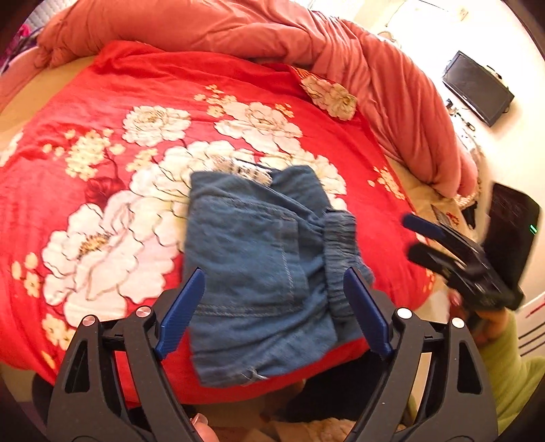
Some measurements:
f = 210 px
Q: How far from the camera would you say the surface at (276, 207) is?
A: 35.3 cm B: 11.1 cm C: 19.7 cm D: 62.9 cm
A: C
Q: i need the depth for the surface at (218, 339)
A: 5.5 cm B: 12.2 cm
A: B
Q: Which is farther from the spot the photo was taken from, the surface at (149, 196) or the surface at (223, 157)?
A: the surface at (149, 196) B: the surface at (223, 157)
A: B
Q: How much distance lies between the surface at (223, 157) and the surface at (149, 196), point to point?
A: 8.2 cm B: 16.9 cm C: 11.8 cm D: 24.2 cm
A: C
Q: Tell me: the surface at (411, 371) or the surface at (297, 110), which is nearer the camera?
A: the surface at (411, 371) B: the surface at (297, 110)
A: A
